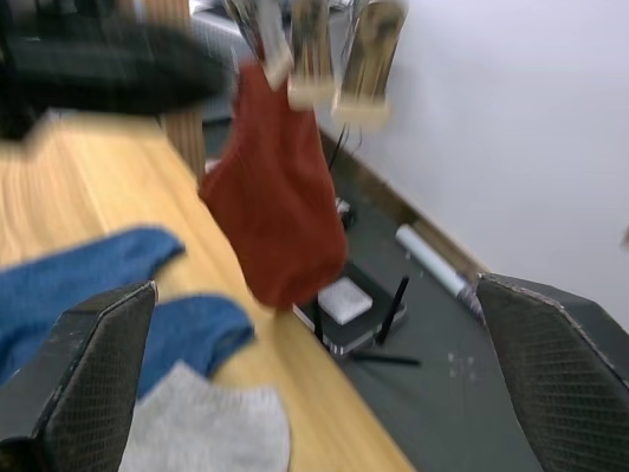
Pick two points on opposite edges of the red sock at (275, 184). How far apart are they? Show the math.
Physical size ≈ 7.4 cm
Opposite edges: (206, 203), (327, 170)
Size in pixels = sqrt((327 - 206)^2 + (203 - 170)^2) = 125 px
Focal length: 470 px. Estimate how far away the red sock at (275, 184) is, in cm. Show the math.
Distance = focal length * physical size / size in pixels = 470 * 7.4 / 125 = 27.8 cm
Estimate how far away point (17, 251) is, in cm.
40.6
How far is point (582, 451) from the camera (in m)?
0.069
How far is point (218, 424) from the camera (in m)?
0.283
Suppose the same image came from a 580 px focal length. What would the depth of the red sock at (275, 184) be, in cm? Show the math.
Distance = focal length * physical size / size in pixels = 580 * 7.4 / 125 = 34.3 cm
